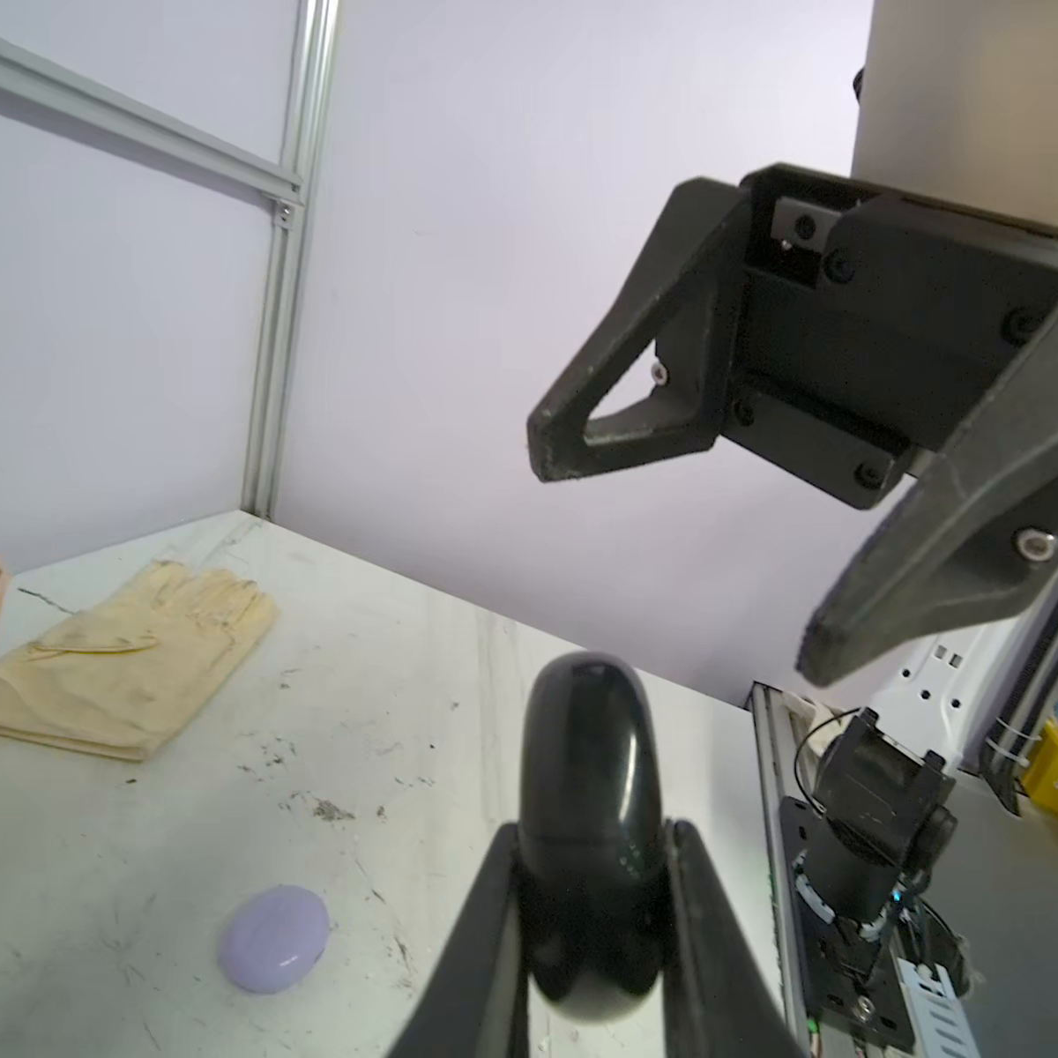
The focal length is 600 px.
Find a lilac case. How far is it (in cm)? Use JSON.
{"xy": [274, 940], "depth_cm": 31.6}
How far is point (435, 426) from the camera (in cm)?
78.0
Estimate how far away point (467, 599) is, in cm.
82.7
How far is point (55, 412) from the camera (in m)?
0.56
